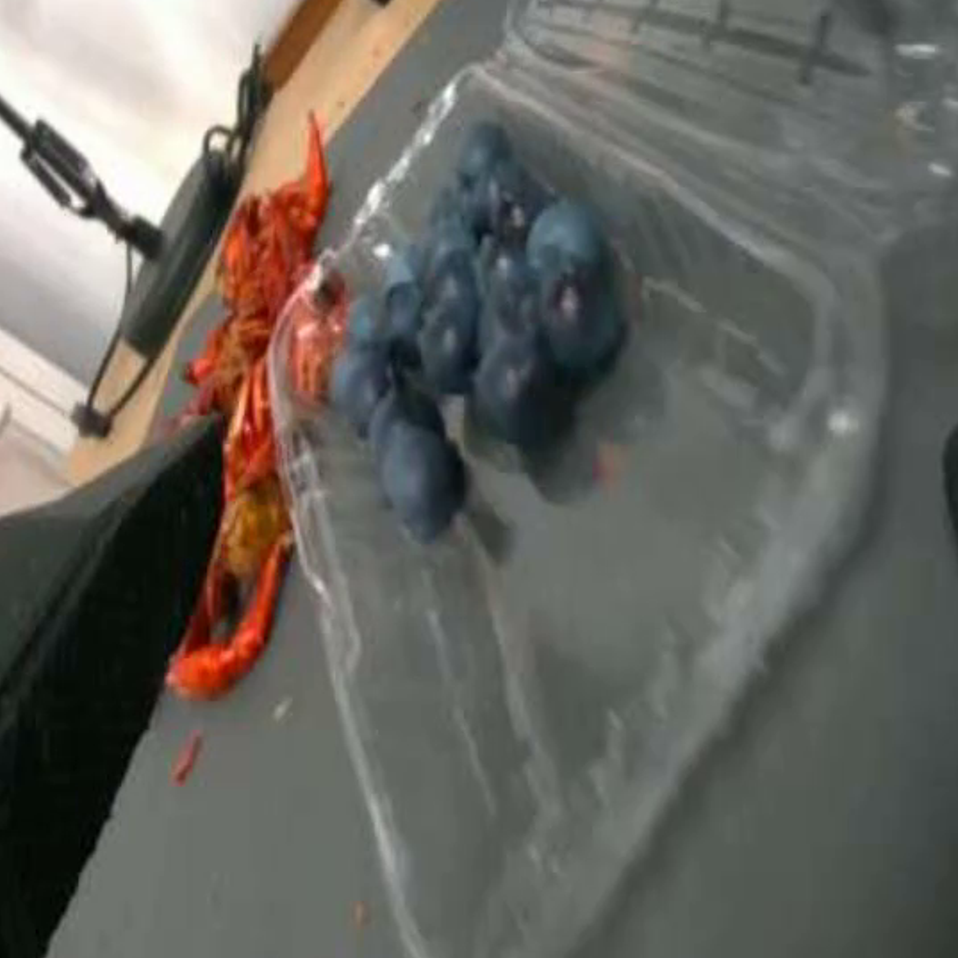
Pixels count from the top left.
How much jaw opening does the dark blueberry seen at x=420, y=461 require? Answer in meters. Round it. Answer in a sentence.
Measured across, the dark blueberry seen at x=420, y=461 comes to 0.02 m.
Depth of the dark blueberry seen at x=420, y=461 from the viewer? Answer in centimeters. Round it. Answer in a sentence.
In camera coordinates, the dark blueberry seen at x=420, y=461 has a depth of 22 cm.
